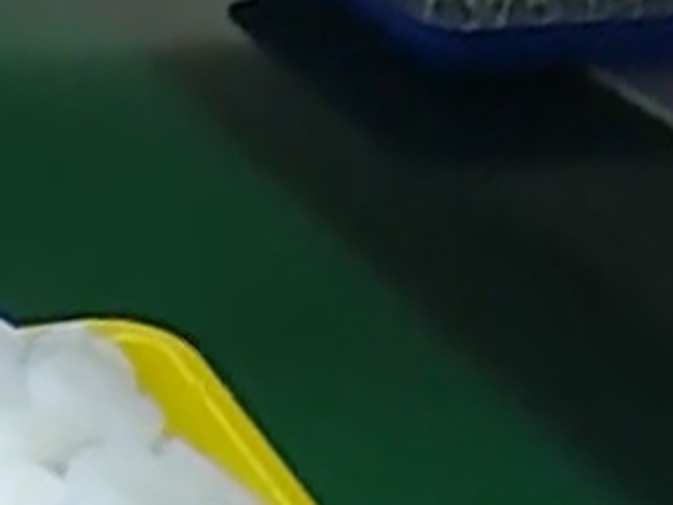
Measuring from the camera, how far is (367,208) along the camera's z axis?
1012mm

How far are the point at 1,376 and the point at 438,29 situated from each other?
1.492 feet

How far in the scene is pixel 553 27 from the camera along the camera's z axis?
0.89 metres

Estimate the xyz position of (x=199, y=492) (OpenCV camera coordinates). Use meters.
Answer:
(-0.034, 0.059, 0.432)

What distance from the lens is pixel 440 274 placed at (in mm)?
1012

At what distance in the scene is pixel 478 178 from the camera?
0.95 m

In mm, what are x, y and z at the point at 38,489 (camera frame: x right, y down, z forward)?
(-67, 54, 398)

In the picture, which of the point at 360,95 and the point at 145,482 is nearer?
the point at 145,482

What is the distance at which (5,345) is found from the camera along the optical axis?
454 millimetres

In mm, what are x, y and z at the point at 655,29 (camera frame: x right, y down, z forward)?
(167, -117, 918)

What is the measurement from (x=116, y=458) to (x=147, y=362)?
10.9 centimetres

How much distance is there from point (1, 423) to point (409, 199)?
0.58 metres

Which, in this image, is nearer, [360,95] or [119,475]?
[119,475]

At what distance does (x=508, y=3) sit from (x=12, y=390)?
517mm

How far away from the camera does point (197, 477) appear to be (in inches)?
17.26

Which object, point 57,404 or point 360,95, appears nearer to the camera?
point 57,404

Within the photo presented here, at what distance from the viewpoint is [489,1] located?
899 mm

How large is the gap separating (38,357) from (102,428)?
40 mm

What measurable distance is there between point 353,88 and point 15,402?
527 mm

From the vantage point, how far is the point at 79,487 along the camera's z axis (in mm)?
403

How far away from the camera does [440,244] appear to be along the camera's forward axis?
99.3cm
